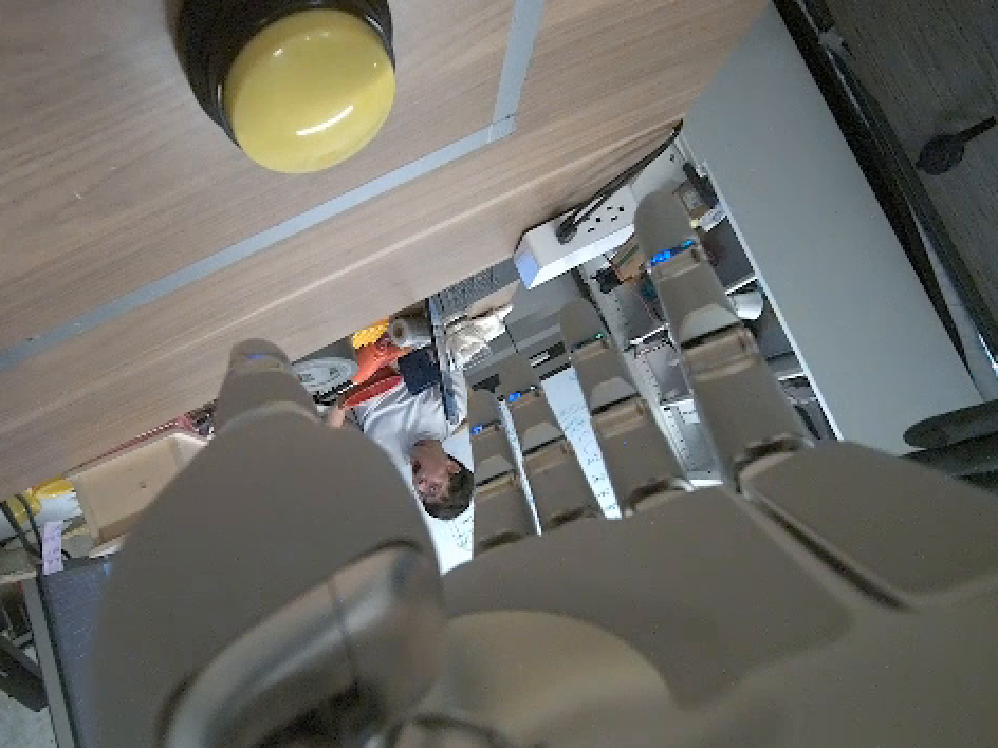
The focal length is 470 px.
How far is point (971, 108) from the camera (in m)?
1.13
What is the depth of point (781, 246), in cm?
140.0
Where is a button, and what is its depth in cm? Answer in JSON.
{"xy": [288, 79], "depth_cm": 17.5}
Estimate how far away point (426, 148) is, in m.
0.31
